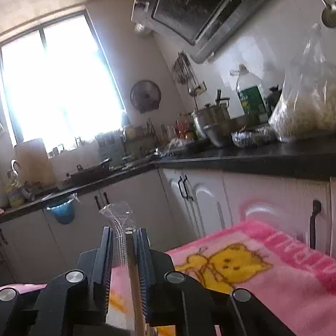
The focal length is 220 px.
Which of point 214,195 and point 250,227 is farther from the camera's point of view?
point 214,195

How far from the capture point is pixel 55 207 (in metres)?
1.170

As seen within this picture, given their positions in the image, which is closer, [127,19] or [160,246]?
[160,246]

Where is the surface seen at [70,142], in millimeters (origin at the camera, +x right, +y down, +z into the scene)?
(-899, -245, 1889)

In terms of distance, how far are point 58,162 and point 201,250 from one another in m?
1.735

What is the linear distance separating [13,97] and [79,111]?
2.533ft

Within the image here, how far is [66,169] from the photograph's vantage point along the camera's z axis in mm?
1827

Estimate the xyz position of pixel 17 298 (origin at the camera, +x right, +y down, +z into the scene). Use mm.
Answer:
(-48, 44, 50)

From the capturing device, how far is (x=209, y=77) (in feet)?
4.865

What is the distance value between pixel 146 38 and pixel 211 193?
6.284ft

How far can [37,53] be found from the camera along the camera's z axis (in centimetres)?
183.5

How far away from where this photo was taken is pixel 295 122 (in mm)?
403

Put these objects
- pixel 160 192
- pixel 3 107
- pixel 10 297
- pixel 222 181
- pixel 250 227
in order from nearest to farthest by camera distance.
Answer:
1. pixel 10 297
2. pixel 250 227
3. pixel 222 181
4. pixel 160 192
5. pixel 3 107

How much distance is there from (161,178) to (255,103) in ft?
2.599

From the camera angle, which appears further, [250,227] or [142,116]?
[142,116]

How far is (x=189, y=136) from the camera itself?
171.4 centimetres

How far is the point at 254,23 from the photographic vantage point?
2.845 feet

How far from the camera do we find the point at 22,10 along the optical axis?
1.458 m

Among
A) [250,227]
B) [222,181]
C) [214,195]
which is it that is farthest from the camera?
[214,195]

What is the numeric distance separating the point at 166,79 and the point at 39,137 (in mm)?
1338

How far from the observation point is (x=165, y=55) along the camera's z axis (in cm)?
198.5

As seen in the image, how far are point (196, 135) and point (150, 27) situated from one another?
91.4 cm

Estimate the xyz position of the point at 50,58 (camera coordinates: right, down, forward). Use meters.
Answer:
(-1.182, -1.191, 1.863)
